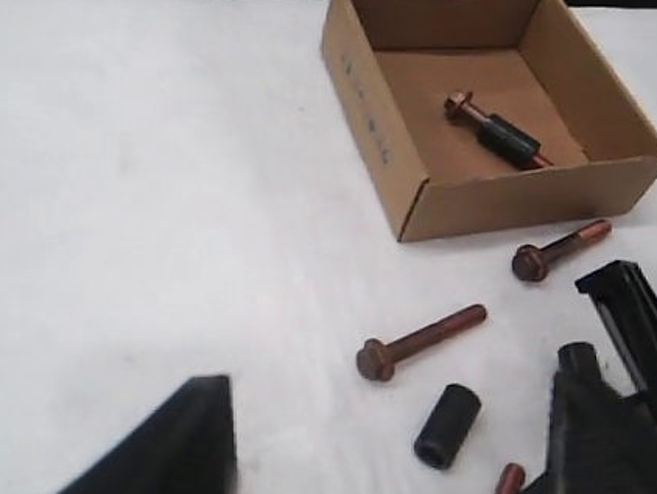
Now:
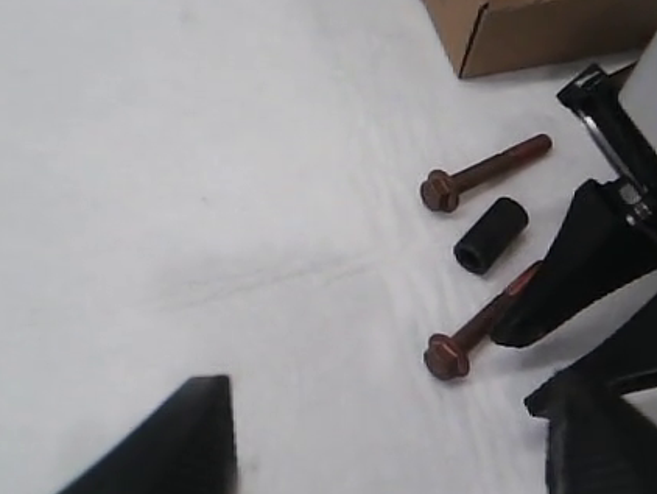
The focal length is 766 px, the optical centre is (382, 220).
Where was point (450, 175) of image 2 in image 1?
[386, 344]
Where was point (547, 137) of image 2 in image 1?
[482, 308]
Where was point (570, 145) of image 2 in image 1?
[505, 316]
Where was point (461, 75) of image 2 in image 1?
[400, 239]
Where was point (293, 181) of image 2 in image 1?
[224, 344]
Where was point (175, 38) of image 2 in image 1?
[112, 186]
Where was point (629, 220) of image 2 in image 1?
hidden
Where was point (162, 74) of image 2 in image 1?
[95, 223]
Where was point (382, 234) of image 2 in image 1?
[313, 405]
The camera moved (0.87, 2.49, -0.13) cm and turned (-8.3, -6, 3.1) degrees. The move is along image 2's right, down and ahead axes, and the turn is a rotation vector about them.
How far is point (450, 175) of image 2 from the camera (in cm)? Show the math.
Same point in image 1: (386, 344)
Lens distortion: small
Corrected for the turn = (386, 344) rotated by (8.3, 6, -3.1) degrees = (470, 230)
Shift in y = 230 − 175 = 55 px
Pixels from centre = 230 − 220 = 10 px
Depth = (focal length × move down − pixels from centre × move ahead) ÷ shift = (766 × 2.49 − 10 × (-0.13)) ÷ 55 = (1907.34 − (-1.3)) ÷ 55 = 1908.64 ÷ 55 = 34.7 cm
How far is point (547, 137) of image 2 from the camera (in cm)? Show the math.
Same point in image 1: (482, 308)
Lens distortion: small
Corrected for the turn = (482, 308) rotated by (8.3, 6, -3.1) degrees = (566, 189)
Shift in y = 189 − 137 = 52 px
Pixels from centre = 189 − 220 = -31 px
Depth = (focal length × move down − pixels from centre × move ahead) ÷ shift = (766 × 2.49 − (-31) × (-0.13)) ÷ 52 = (1907.34 − 4.03) ÷ 52 = 1903.31 ÷ 52 = 36.6 cm
